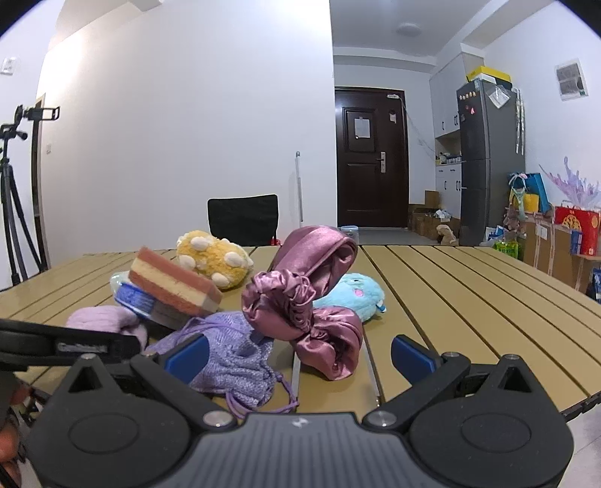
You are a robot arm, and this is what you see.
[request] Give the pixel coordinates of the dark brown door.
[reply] (370, 158)
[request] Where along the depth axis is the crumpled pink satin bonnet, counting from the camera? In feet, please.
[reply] Its depth is about 0.5 feet.
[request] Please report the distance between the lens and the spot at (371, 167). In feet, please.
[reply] I'd say 12.5 feet.
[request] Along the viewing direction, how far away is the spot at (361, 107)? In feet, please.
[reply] Close to 11.7 feet.
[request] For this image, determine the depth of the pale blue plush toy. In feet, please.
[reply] I'd say 0.9 feet.
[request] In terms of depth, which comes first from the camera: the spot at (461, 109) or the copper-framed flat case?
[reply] I don't see the copper-framed flat case anywhere in the frame.
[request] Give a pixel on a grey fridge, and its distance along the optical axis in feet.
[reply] (488, 161), 6.6 feet
